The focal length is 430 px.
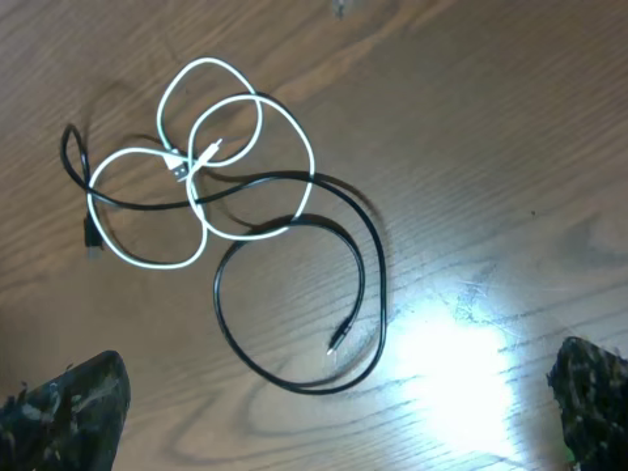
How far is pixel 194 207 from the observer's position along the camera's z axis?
0.340 metres

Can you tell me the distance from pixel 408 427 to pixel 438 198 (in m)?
0.202

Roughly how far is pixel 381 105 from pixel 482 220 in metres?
0.116

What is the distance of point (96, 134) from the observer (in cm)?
38.6

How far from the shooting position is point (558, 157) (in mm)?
294

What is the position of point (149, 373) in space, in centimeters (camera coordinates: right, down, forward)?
(-16.3, 13.8, 42.8)

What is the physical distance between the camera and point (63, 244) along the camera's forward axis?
1.382 feet

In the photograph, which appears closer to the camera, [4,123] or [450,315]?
[450,315]

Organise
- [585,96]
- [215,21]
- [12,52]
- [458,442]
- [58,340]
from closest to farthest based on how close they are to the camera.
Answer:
[585,96] → [215,21] → [458,442] → [12,52] → [58,340]

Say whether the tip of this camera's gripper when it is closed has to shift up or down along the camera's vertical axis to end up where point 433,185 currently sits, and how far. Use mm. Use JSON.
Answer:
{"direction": "up", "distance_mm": 73}

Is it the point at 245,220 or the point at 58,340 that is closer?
the point at 245,220

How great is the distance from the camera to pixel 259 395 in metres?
0.400

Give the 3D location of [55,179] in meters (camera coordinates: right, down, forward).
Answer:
(-0.244, -0.053, 0.408)

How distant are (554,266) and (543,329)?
51 millimetres

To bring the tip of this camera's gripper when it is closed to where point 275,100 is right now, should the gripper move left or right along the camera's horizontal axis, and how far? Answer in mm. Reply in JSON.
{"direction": "left", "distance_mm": 33}

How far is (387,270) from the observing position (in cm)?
34.3

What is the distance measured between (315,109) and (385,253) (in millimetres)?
126

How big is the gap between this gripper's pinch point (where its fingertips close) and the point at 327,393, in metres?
0.297

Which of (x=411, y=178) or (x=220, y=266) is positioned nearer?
(x=411, y=178)

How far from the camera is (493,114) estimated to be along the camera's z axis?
29.9cm

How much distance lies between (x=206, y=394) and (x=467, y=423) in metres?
0.243

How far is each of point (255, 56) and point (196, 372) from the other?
29.1 cm

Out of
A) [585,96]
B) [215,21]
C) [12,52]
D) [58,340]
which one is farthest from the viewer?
[58,340]

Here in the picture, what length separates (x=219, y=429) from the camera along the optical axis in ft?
1.381

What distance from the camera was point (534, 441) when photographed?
13.45 inches

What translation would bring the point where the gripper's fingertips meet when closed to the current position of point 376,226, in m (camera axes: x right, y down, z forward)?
(0.047, -0.041, 0.244)

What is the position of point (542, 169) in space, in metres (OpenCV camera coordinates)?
(0.164, -0.048, 0.298)
